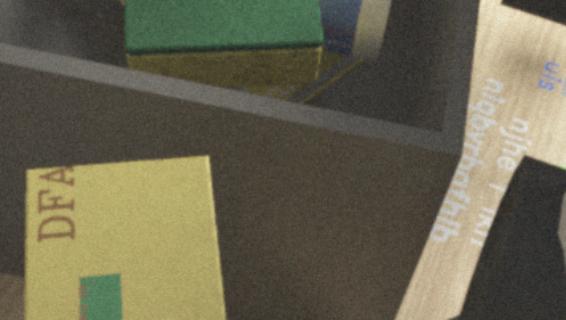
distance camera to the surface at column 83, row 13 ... 68cm
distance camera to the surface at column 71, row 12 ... 68cm
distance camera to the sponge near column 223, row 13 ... 44cm
